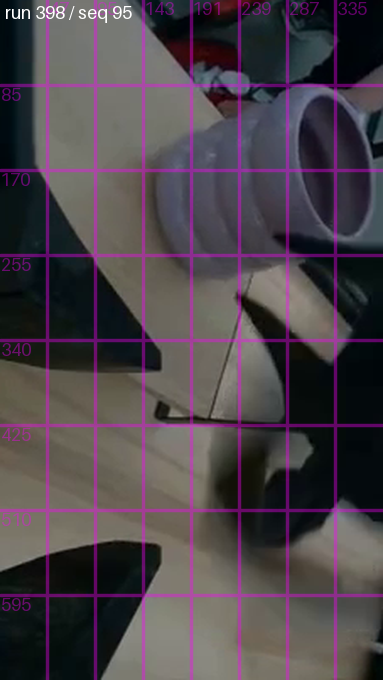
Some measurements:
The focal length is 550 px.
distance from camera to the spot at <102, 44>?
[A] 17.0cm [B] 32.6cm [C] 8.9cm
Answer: B
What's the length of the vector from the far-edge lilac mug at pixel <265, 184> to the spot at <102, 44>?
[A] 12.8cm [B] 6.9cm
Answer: A
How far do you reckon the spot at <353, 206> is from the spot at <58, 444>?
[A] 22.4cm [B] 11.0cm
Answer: A
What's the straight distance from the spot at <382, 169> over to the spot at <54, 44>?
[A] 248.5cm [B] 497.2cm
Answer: A
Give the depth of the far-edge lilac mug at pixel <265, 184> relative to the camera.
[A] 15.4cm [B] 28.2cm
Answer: B
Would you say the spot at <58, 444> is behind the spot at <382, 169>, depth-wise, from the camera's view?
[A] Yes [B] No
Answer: B
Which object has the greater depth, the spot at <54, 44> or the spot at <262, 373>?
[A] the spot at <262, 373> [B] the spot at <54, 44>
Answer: A
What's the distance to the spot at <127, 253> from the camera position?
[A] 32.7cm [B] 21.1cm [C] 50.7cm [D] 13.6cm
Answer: A
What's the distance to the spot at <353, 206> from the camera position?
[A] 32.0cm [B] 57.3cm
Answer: A
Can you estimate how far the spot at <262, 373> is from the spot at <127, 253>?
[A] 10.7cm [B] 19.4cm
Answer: B
